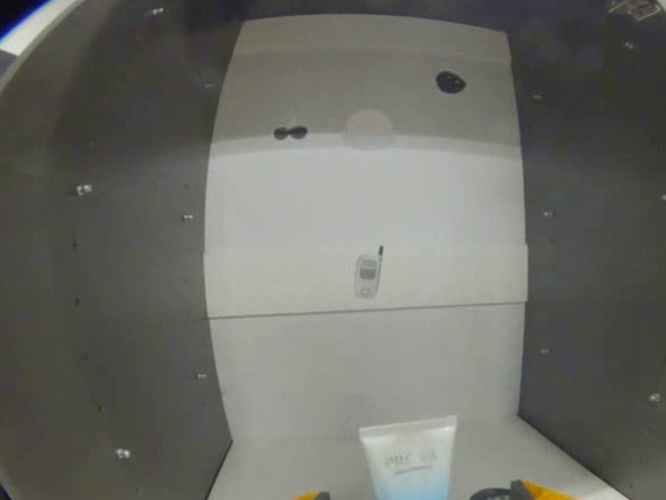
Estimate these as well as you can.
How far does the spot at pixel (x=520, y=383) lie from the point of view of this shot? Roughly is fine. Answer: Approx. 37 centimetres.
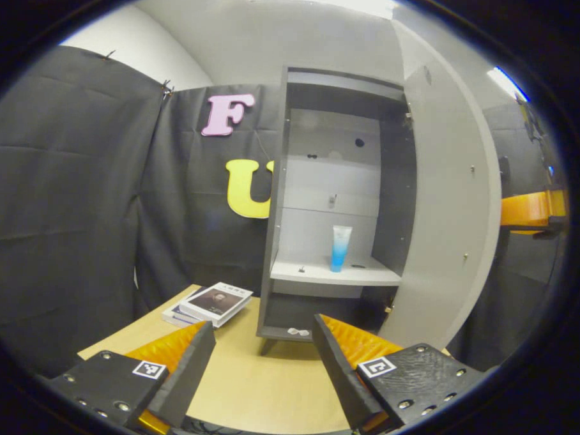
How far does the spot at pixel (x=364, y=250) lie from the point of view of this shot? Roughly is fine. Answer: Approx. 72 centimetres.
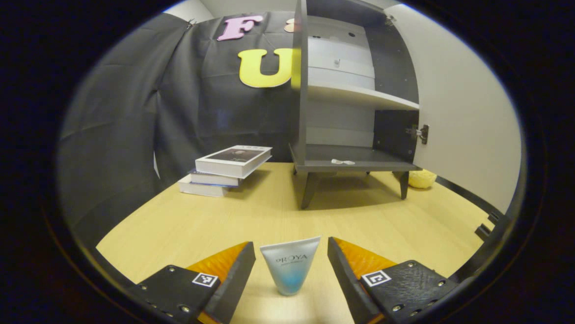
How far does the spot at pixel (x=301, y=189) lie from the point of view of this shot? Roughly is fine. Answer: Approx. 51 centimetres.
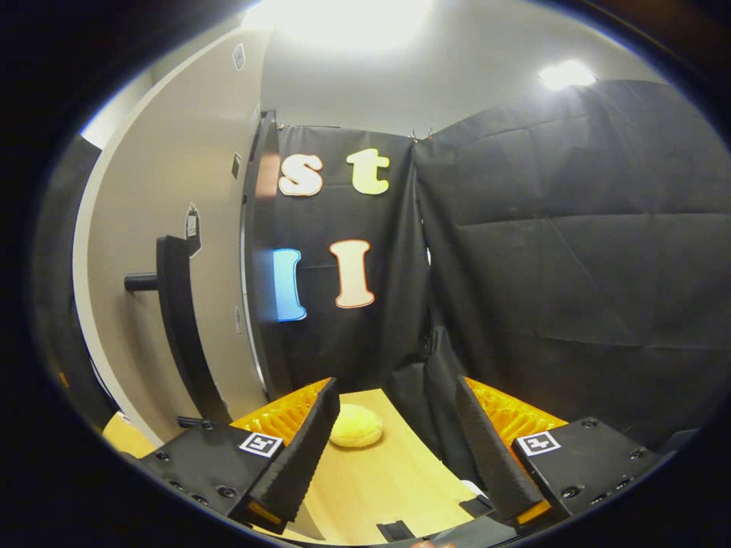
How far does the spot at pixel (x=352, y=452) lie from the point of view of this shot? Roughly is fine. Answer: Approx. 54 centimetres.
